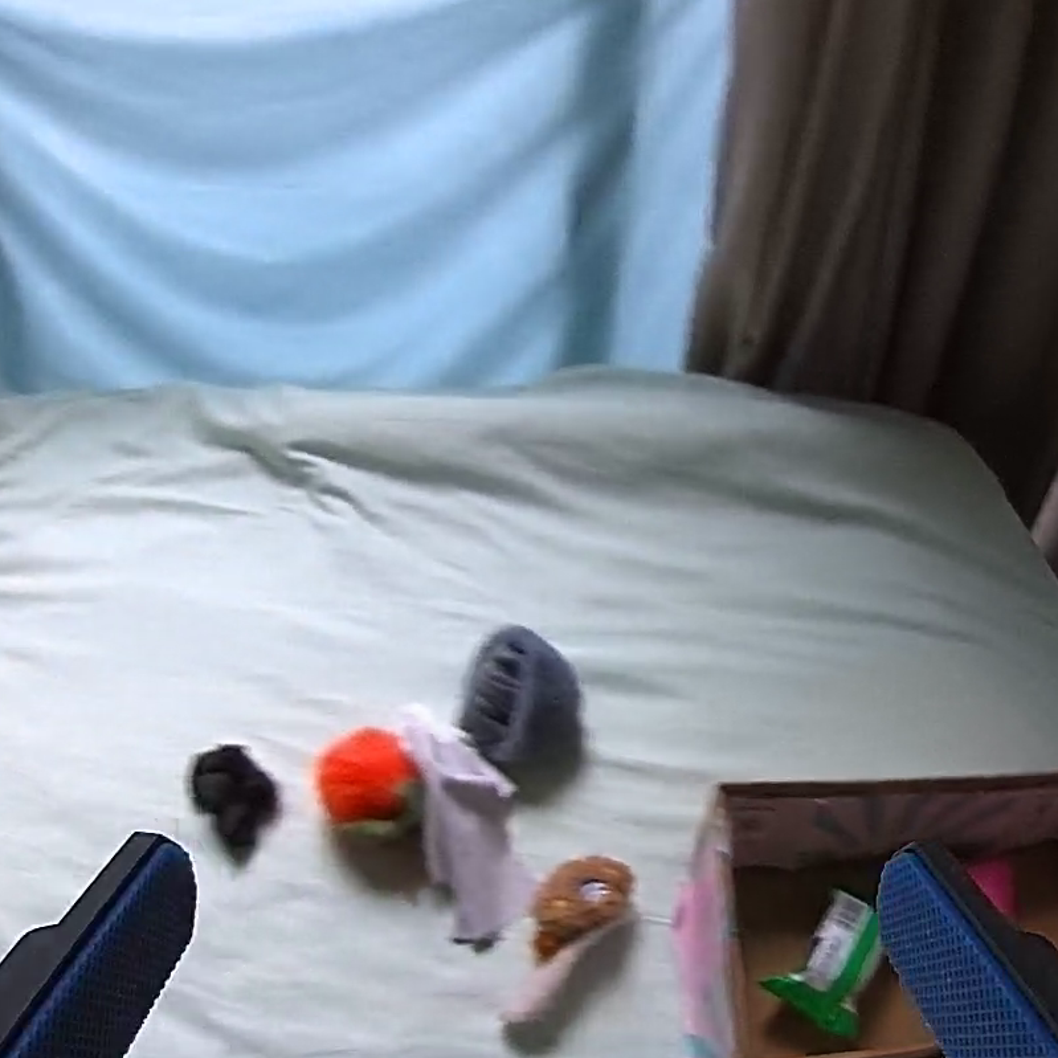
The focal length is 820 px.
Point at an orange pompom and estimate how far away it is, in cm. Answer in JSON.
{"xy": [366, 772], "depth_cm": 51.4}
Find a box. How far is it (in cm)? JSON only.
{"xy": [777, 850], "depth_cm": 50.3}
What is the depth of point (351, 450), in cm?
77.4
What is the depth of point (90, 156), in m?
0.84
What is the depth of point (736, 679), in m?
0.64
